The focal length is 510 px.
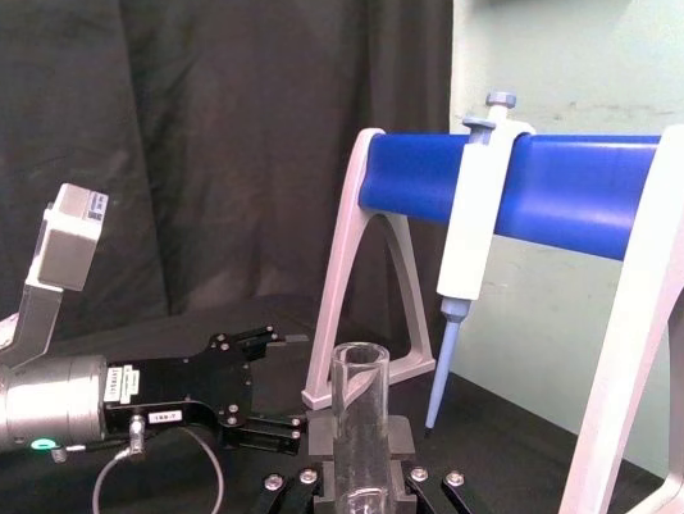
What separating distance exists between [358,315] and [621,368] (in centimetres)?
70.1

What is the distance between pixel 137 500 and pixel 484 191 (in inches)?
14.02

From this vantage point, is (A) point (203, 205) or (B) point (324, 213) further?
(B) point (324, 213)

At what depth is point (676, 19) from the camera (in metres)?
0.611

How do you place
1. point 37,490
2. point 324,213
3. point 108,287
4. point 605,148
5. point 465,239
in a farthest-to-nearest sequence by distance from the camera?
point 324,213 → point 108,287 → point 37,490 → point 465,239 → point 605,148

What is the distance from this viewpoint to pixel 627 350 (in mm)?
270

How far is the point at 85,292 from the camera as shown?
2.305 ft

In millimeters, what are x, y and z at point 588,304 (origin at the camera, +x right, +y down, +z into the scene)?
(368, 71, 765)

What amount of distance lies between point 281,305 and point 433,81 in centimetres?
44.1

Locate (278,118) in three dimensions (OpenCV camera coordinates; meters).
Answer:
(-0.100, -0.218, 0.799)

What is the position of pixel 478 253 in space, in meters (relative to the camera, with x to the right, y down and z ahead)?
(0.091, -0.002, 0.342)

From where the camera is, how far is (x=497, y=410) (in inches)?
20.52

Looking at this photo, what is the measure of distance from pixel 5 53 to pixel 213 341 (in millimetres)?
472

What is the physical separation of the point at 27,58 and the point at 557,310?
820 mm

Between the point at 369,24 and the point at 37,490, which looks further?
the point at 369,24

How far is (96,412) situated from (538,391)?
29.97 inches

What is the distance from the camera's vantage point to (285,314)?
780 millimetres

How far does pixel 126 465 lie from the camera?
17.04 inches

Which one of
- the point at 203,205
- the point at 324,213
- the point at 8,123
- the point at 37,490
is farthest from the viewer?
the point at 324,213

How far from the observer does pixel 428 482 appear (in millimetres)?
139

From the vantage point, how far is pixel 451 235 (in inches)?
13.60

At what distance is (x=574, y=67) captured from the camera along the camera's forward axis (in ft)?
2.351

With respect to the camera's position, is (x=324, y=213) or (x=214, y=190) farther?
(x=324, y=213)
